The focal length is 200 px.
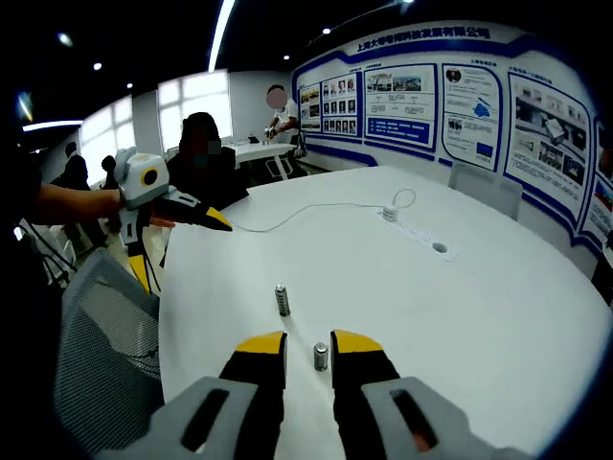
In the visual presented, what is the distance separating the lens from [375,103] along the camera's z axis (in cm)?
221.0

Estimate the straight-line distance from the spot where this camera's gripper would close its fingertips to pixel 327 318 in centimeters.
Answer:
16.7

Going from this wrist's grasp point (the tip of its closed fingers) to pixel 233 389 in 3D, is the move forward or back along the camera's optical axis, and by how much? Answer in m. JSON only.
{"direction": "back", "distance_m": 0.073}

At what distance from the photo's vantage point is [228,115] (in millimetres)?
3570

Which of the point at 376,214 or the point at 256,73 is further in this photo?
the point at 256,73

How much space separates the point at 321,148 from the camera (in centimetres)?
379.2

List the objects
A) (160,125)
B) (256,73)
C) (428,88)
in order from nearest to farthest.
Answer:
(428,88) → (160,125) → (256,73)

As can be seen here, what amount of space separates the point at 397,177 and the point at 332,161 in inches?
115.25

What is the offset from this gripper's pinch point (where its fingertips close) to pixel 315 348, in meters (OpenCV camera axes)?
(0.001, 0.053, 0.061)

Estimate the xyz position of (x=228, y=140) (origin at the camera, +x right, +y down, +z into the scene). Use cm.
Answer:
(-180.8, -213.2, 384.5)

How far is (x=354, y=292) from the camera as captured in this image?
0.322 metres

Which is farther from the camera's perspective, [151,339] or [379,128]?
[379,128]

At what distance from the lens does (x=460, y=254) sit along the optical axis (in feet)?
1.262

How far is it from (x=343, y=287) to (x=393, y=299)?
87mm

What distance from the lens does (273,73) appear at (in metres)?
3.508

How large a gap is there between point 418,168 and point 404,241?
211.4 centimetres

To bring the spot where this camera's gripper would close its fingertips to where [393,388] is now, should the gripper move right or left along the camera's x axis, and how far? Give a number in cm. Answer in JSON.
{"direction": "right", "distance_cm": 2.2}

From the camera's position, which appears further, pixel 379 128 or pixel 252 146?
pixel 252 146

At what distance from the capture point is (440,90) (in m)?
1.353

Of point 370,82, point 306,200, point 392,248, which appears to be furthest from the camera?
point 370,82

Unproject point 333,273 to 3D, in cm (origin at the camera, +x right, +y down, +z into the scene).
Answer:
(4.3, 6.7, 36.5)

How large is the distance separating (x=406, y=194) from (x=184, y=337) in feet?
2.654

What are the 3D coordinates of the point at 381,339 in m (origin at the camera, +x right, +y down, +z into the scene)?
(0.099, 0.142, 0.241)

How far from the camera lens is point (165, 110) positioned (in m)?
2.811

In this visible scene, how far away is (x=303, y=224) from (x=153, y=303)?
0.406 metres

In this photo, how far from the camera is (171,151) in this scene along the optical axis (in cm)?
278.7

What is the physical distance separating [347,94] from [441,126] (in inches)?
66.13
